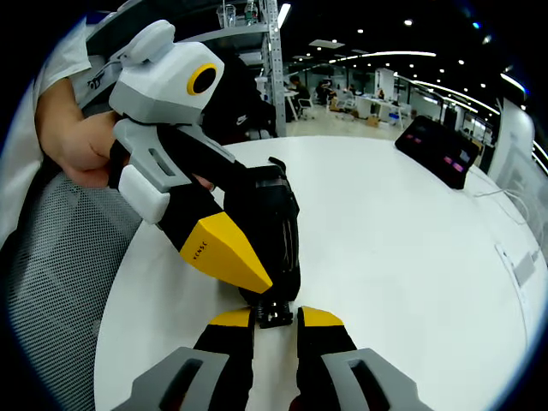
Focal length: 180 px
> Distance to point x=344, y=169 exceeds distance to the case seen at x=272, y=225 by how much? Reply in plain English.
Approximately 204 mm.
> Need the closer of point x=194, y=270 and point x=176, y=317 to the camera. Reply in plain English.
Closer: point x=176, y=317
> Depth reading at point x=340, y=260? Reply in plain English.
Looks like 170 mm.
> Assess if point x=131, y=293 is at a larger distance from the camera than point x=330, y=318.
Yes.
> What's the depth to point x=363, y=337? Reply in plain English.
Point x=363, y=337 sits about 109 mm away.
